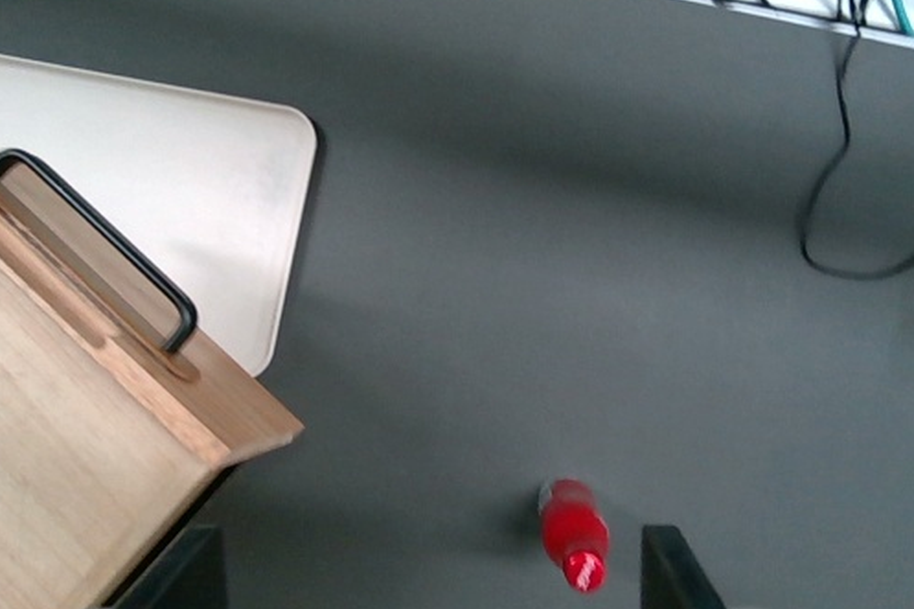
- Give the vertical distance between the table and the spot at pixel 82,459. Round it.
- 0.21 metres
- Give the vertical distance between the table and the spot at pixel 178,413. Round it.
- 0.30 metres
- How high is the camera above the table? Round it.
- 0.68 metres
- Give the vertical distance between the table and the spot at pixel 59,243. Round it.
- 0.26 metres
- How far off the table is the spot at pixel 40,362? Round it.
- 0.21 metres
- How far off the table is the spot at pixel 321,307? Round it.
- 0.00 metres
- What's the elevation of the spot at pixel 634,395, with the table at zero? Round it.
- 0.00 metres
